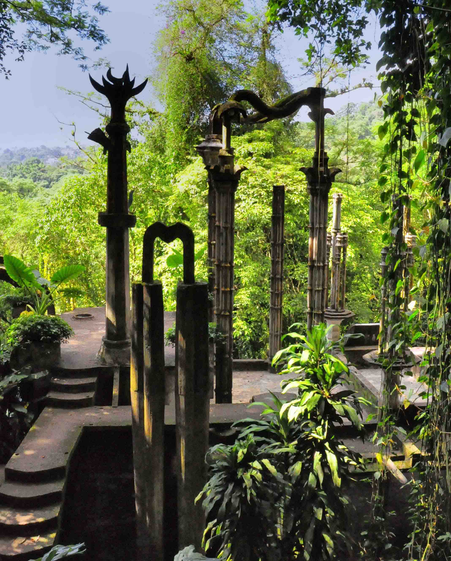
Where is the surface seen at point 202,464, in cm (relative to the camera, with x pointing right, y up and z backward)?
(-16, -129, -384)

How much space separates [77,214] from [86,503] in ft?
35.3

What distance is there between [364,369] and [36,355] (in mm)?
4840

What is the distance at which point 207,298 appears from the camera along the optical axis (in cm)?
378

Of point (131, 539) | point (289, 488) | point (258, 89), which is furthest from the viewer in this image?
point (258, 89)

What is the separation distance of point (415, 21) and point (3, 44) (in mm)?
8122

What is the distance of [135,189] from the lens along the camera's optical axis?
1500 centimetres

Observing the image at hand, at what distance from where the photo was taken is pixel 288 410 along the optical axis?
3.36 metres

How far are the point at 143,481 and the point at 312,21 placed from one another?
406 cm

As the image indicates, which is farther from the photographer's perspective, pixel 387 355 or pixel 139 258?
pixel 139 258

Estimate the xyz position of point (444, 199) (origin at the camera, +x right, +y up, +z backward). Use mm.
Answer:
(899, 333, -2242)

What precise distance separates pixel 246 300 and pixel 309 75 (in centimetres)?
598

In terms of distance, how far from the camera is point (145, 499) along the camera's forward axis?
399cm

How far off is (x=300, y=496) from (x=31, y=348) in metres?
3.45

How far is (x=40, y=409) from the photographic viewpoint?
18.0ft

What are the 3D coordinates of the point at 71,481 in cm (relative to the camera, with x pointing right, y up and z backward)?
(-129, -168, -458)

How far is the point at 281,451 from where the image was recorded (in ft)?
10.5

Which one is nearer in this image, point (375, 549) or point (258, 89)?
point (375, 549)

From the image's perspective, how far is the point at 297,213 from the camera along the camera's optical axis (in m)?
12.8

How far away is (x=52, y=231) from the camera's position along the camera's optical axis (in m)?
14.7

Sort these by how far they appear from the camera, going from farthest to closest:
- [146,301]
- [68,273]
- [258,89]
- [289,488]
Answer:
[258,89]
[68,273]
[146,301]
[289,488]

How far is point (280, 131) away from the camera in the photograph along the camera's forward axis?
49.7 feet

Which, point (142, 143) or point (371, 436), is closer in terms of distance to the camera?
point (371, 436)
